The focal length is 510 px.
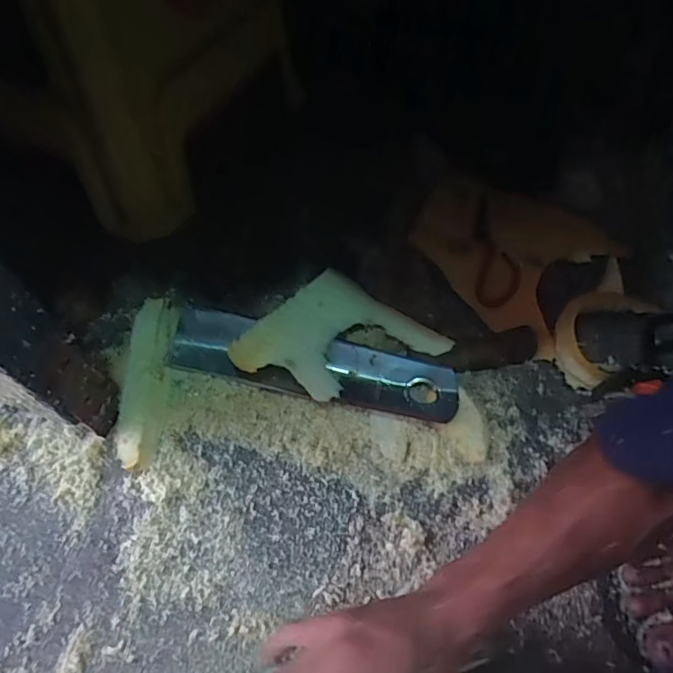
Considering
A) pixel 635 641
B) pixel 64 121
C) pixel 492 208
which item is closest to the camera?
pixel 635 641

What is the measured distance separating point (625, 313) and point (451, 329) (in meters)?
0.214

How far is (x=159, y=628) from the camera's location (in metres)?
0.438

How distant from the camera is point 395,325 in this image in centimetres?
57.9

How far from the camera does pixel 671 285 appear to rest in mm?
646

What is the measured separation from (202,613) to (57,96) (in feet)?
1.629

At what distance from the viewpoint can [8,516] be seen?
47.5cm

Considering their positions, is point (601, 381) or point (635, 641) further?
point (601, 381)

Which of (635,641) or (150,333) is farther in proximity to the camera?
(150,333)

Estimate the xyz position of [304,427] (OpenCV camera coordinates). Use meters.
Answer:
(-0.033, 0.094, 0.531)

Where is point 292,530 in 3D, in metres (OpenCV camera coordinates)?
(-0.041, 0.183, 0.484)

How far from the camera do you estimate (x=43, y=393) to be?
406mm

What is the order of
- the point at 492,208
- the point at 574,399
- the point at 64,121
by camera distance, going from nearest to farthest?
the point at 64,121
the point at 574,399
the point at 492,208

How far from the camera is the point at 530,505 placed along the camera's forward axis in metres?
0.365

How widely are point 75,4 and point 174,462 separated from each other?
1.389 feet

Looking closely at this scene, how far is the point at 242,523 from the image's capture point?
0.483m

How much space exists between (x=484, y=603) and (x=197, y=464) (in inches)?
11.58

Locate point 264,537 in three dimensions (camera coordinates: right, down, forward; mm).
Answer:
(-67, 187, 479)

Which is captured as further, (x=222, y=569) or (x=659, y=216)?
(x=659, y=216)

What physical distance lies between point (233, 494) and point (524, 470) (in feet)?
0.959

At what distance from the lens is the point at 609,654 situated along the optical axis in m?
0.448

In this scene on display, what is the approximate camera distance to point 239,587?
0.456m

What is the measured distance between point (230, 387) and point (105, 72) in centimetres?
33.1
